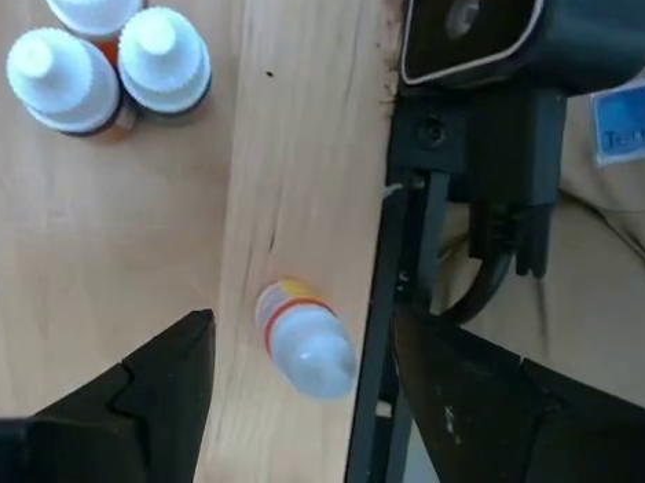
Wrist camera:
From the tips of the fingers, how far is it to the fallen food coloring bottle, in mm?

That's about 18mm.

